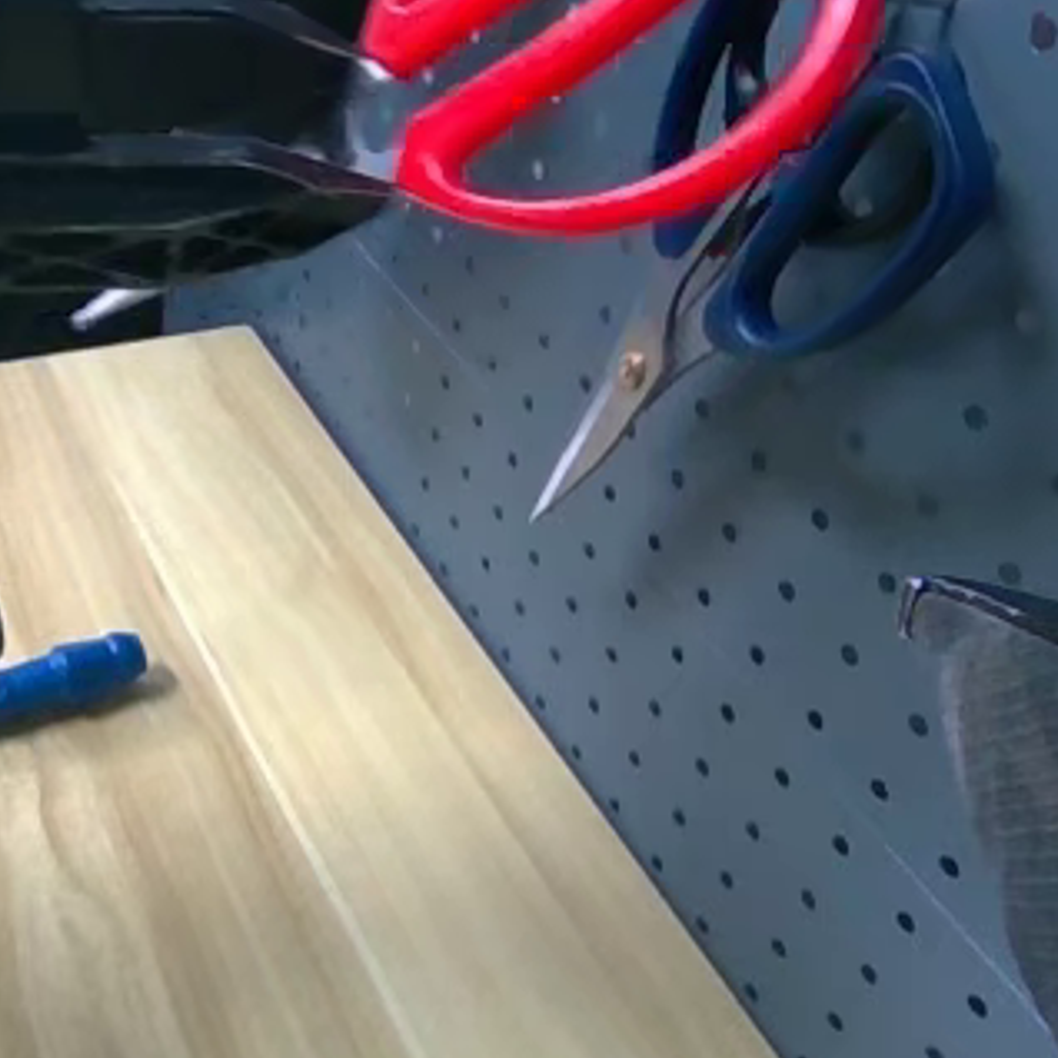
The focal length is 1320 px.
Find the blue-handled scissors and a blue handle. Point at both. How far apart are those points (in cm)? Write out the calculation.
Blue-handled scissors: pixel (720, 264), depth ≈ 30.8 cm
Blue handle: pixel (909, 81), depth ≈ 25.5 cm
Offset in the image plane ≈ 3.3 cm
Depth offset = 30.8 - 25.5 = 5.3 cm
Total distance = √(offset in the image plane² + depth offset²) = √(3.3² + 5.3²) = 6.2 cm
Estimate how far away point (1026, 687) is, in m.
0.089
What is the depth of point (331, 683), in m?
0.491
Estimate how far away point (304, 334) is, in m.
0.617
